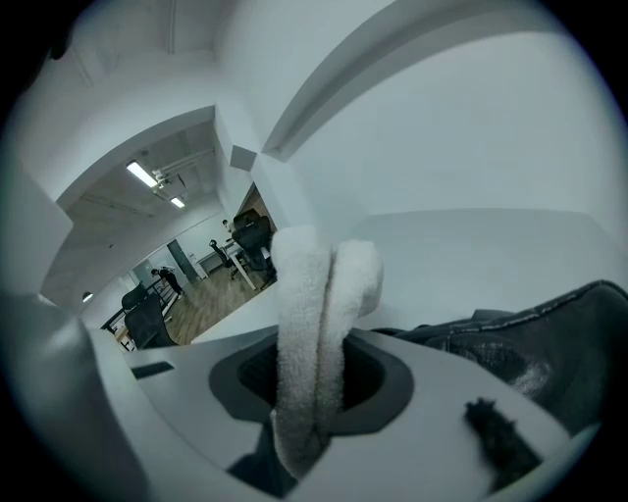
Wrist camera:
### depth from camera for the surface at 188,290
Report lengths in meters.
4.206 meters

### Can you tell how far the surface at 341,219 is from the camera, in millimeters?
1011 millimeters

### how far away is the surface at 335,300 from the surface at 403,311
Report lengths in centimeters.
21.3 centimeters

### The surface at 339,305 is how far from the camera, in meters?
0.082 meters

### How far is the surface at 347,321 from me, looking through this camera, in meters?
0.082 meters

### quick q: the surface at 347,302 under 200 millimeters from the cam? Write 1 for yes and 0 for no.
1

